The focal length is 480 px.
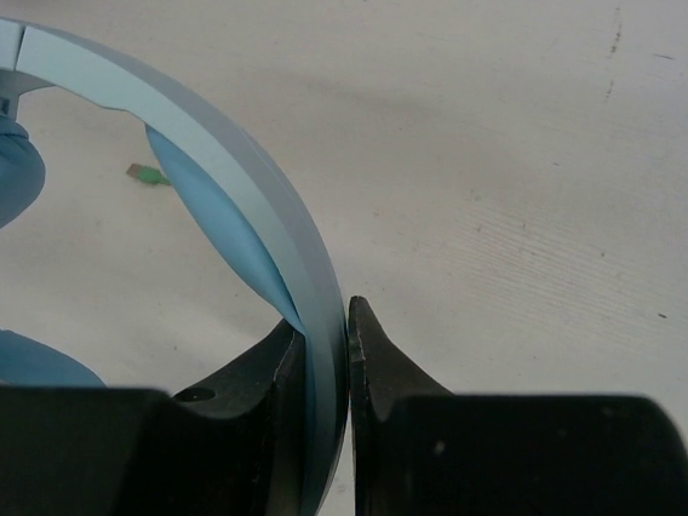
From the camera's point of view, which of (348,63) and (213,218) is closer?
(213,218)

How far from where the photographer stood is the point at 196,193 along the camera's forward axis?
105 mm

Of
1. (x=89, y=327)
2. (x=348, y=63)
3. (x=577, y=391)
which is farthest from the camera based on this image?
(x=89, y=327)

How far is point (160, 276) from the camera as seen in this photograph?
16.46 inches

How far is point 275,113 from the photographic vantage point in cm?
39.9

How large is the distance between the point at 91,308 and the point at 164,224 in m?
0.11

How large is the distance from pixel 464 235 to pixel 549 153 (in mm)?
81

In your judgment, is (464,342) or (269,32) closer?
(464,342)

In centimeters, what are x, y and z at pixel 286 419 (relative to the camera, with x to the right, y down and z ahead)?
(-1.0, 2.8, 8.3)

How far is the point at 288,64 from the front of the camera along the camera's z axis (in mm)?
399

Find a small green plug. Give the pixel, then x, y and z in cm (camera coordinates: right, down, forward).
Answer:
(143,175), at (-18.4, -7.6, 43.6)

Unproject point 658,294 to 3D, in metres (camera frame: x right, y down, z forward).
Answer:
(0.200, 0.024, 0.296)

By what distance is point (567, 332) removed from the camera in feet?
1.02

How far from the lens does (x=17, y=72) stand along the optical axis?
0.331 ft

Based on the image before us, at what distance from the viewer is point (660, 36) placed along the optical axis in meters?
0.31

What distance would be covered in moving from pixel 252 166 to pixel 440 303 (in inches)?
10.16

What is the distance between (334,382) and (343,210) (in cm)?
26.8

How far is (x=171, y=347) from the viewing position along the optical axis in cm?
40.7
